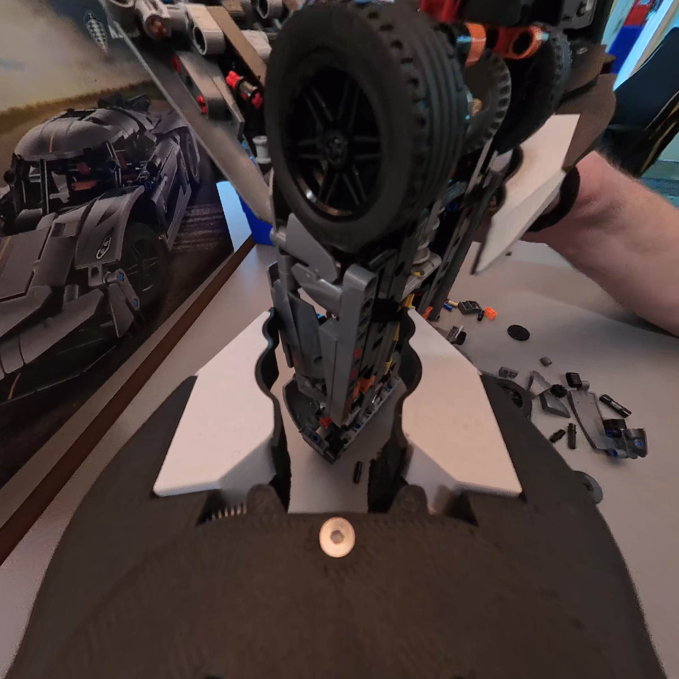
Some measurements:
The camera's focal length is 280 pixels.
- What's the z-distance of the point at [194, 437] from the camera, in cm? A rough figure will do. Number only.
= 7
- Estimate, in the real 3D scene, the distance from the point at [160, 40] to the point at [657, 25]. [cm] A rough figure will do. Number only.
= 454
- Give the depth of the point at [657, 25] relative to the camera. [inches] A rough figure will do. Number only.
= 97
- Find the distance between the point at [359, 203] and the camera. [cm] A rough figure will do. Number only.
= 7
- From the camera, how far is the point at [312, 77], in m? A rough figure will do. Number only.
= 0.06
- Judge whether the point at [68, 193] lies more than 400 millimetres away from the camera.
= no
